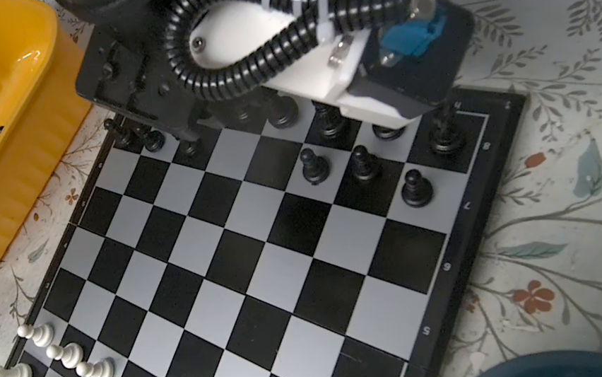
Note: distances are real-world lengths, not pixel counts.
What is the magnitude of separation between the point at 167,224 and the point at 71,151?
0.152 metres

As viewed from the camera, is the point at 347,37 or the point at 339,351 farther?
the point at 339,351

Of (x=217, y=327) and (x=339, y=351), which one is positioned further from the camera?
(x=217, y=327)

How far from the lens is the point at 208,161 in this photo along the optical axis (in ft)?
1.066

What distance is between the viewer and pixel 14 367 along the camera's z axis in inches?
11.93

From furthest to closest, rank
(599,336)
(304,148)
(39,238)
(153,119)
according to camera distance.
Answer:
1. (39,238)
2. (304,148)
3. (599,336)
4. (153,119)

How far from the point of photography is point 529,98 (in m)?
0.288

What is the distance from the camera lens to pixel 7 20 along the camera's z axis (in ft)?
1.432

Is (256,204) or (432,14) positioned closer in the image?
(432,14)

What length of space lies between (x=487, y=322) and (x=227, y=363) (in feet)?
0.453

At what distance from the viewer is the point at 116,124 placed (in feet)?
1.139

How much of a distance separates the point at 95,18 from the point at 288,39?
6.8cm

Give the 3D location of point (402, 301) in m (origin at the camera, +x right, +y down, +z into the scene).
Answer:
(0.049, 0.055, 0.250)

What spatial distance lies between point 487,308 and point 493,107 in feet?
0.325

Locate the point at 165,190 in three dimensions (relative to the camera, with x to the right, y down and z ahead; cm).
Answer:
(-9.8, 0.2, 32.8)

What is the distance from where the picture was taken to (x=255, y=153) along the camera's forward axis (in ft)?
1.033

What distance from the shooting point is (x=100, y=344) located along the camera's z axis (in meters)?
0.297

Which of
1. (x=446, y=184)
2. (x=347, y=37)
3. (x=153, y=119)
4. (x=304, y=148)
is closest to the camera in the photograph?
(x=347, y=37)

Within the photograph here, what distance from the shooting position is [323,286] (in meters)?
0.265

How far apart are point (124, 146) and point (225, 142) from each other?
9.2 centimetres

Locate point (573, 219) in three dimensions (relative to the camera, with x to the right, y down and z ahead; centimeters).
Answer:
(13.0, 1.6, 25.7)

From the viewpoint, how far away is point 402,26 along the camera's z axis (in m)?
0.151

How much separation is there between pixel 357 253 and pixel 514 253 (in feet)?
0.251
